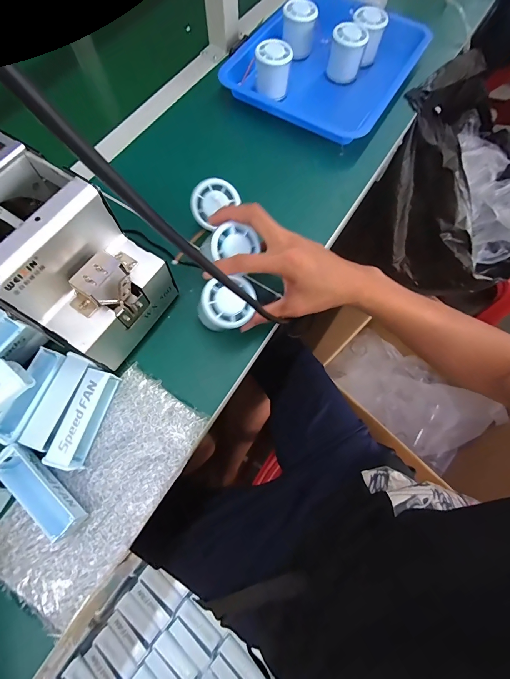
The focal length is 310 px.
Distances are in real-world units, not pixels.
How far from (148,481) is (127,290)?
0.196 m

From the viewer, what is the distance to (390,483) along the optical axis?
0.449m

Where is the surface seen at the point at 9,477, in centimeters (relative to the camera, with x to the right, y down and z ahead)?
(-24.1, 13.6, 30.1)

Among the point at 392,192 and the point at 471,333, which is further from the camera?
the point at 392,192

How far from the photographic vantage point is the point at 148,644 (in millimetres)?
619

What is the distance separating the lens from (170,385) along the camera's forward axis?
358mm

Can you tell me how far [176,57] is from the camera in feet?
2.085

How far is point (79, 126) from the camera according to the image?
92.0 cm

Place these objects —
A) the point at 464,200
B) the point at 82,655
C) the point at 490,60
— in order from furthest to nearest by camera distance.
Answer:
1. the point at 490,60
2. the point at 82,655
3. the point at 464,200

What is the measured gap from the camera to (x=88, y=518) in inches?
12.16

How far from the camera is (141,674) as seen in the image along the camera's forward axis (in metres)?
0.603

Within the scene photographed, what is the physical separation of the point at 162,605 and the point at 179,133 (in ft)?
2.985

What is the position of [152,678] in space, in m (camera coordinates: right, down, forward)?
(-0.202, 0.667, 0.603)

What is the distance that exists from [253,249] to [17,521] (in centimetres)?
37.0

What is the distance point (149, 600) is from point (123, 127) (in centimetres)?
91.2

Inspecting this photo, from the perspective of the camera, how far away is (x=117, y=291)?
302 millimetres

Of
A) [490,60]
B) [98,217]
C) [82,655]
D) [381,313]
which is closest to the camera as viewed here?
[98,217]

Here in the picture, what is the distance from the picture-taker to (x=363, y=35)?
488 millimetres

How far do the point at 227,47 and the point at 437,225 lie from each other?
50.7 centimetres

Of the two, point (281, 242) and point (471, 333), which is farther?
point (471, 333)

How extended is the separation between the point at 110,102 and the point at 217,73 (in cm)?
59.3

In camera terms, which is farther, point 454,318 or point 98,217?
point 454,318

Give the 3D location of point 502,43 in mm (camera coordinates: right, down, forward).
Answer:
(806, -965, 1000)
